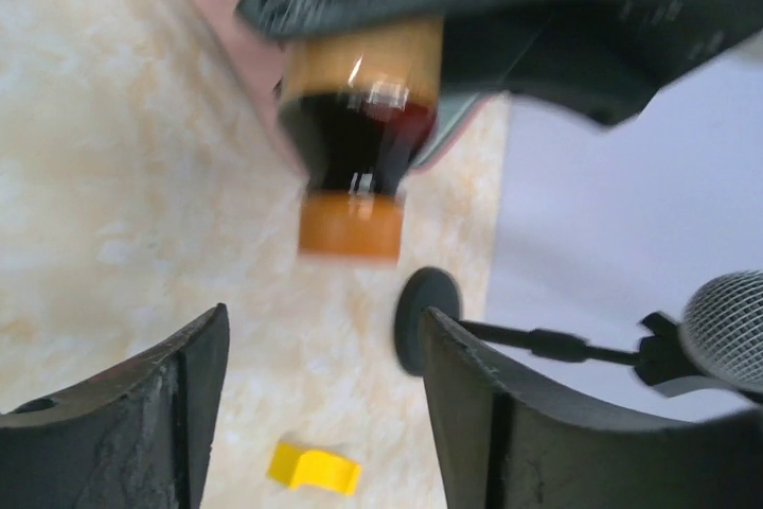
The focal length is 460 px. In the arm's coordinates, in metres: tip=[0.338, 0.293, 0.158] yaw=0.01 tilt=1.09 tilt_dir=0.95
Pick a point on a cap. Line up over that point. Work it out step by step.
Cap: at (350, 227)
Spot straight below the gripper: (126, 281)
Error right in the image ≈ -0.018 m (as if seen from straight overhead; perspective puts the point's pixel right of the landing spot)
Error up in the image ≈ 0.030 m
Image right, in the arm's axes = (cos(yaw), sin(yaw)) = (cos(0.01), sin(0.01)) = (1.000, 0.010)
Image up, in the arm's axes = (-sin(yaw), cos(yaw)) = (-0.010, 1.000)
Move = error right * image right + error up * image up = -0.018 * (1.000, 0.010) + 0.030 * (-0.010, 1.000) = (-0.018, 0.030) m
New position = tip + move = (0.338, 0.293) + (-0.018, 0.030) = (0.320, 0.323) m
Length of the move = sqrt((-0.018)^2 + 0.030^2) = 0.035 m
Lined up to begin with (within 0.02 m)? 0.035 >= 0.02, so no
